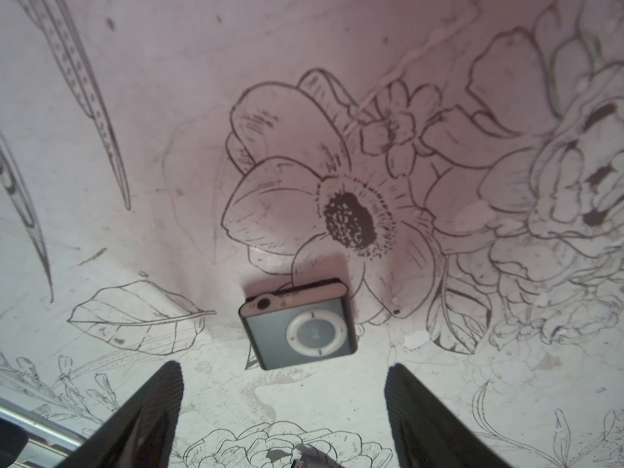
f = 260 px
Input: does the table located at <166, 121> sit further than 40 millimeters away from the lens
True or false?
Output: True.
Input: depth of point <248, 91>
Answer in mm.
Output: 69 millimeters.
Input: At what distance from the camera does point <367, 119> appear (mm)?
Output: 76 millimeters.
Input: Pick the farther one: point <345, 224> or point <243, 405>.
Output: Point <243, 405>.
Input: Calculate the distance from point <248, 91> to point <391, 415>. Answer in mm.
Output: 109 millimeters.
